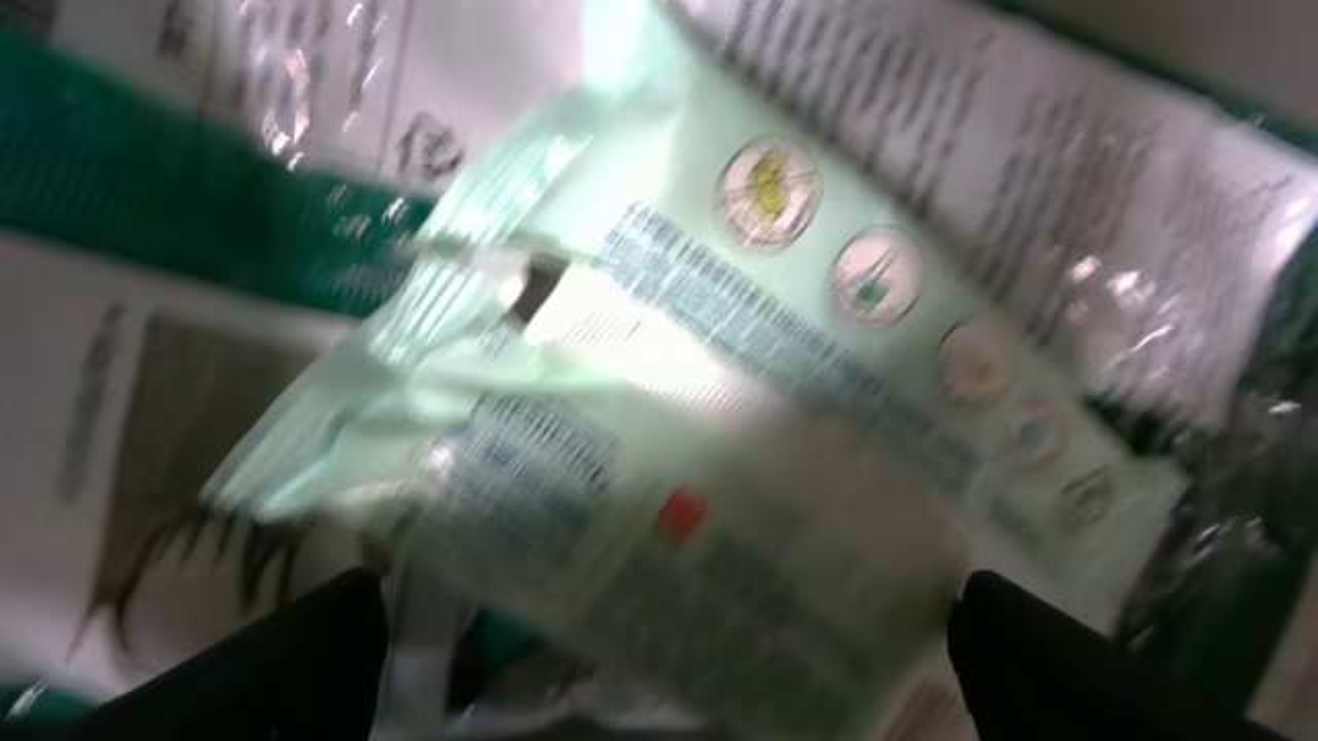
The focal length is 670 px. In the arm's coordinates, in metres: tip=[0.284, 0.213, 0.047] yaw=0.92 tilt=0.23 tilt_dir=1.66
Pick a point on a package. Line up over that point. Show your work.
Package: at (684, 418)
Where the gripper would land: (657, 607)
Offset right in the image: about 0.004 m
Offset up in the image: about 0.028 m
Image right, in the arm's axes = (cos(yaw), sin(yaw)) = (cos(0.92), sin(0.92)) = (0.606, 0.796)
Image up, in the arm's axes = (-sin(yaw), cos(yaw)) = (-0.796, 0.606)
Move = offset right * image right + offset up * image up = 0.004 * (0.606, 0.796) + 0.028 * (-0.796, 0.606) = (-0.020, 0.020) m
New position = tip + move = (0.284, 0.213) + (-0.020, 0.020) = (0.264, 0.233) m
Length of the move = sqrt((-0.020)^2 + 0.020^2) = 0.028 m
Lined up before the move (within 0.02 m)? 0.028 >= 0.02, so no
